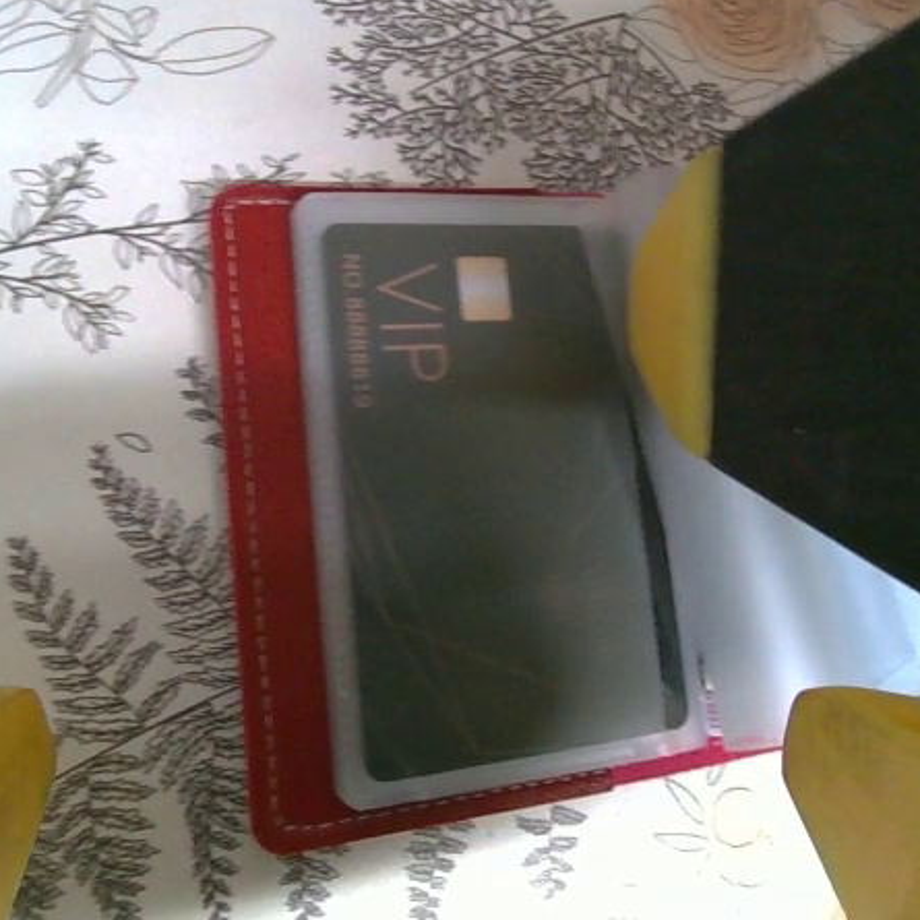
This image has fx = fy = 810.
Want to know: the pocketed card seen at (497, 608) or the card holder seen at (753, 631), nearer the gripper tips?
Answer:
pocketed card
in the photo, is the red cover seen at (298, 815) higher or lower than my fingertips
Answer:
Lower.
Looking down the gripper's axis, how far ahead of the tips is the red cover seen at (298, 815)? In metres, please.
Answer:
0.012
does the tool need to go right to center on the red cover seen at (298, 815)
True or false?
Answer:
False.
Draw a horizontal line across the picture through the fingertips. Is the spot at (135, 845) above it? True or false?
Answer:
False.
